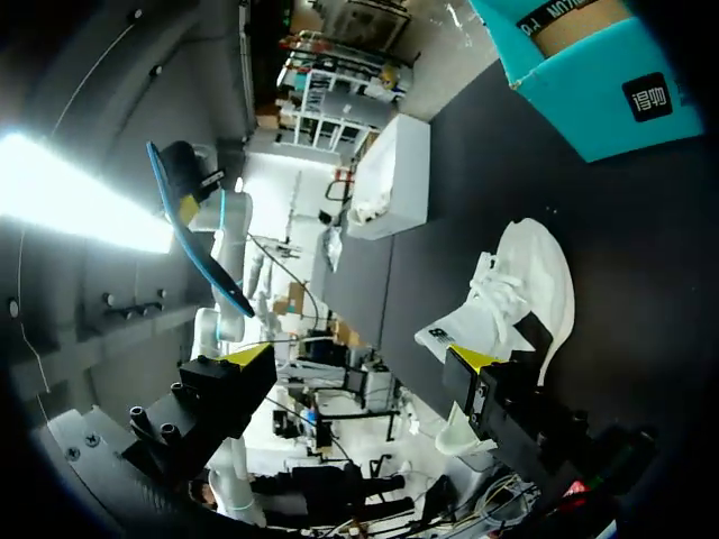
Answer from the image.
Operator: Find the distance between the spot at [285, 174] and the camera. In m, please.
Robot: 4.673m
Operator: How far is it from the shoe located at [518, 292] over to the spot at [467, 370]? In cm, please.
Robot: 17.0cm
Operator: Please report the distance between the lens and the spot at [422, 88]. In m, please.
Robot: 2.283m
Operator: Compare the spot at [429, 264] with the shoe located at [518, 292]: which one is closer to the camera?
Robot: the shoe located at [518, 292]
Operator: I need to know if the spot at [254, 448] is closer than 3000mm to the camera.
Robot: no
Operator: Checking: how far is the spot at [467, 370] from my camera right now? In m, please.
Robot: 0.084m
